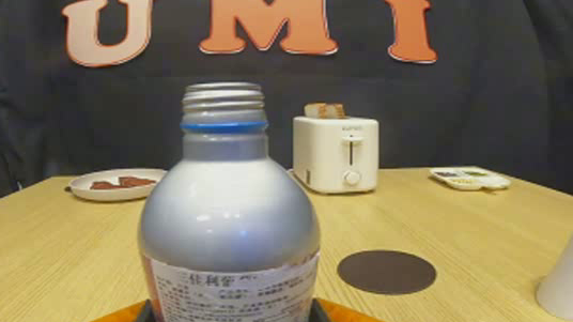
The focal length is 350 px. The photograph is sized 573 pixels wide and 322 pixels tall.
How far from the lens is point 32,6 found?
74.1 cm

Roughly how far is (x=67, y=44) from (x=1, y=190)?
548 millimetres

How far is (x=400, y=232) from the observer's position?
0.37 meters

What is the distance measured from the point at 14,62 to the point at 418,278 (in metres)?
1.15

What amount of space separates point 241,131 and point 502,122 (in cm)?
105.8

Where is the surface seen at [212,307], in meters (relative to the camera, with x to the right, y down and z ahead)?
(-0.023, 0.055, 0.103)

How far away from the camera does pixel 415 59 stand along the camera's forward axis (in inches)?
33.74

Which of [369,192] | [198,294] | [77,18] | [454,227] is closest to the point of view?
[198,294]

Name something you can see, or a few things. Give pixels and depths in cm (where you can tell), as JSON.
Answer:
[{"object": "flat round dark brown coaster", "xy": [386, 272], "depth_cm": 28.0}, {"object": "small shallow white tray", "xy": [469, 179]}]

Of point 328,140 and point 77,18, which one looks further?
point 77,18

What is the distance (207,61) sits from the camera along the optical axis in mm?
840

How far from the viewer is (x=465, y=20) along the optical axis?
834 mm

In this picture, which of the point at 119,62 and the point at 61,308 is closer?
the point at 61,308

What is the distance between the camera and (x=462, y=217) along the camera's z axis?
1.358 feet

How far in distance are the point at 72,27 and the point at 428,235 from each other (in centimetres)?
101.4

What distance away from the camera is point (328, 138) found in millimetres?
520

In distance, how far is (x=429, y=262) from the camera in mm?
294

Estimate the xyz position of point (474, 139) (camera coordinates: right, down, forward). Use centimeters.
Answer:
(55.5, -8.0, 92.3)
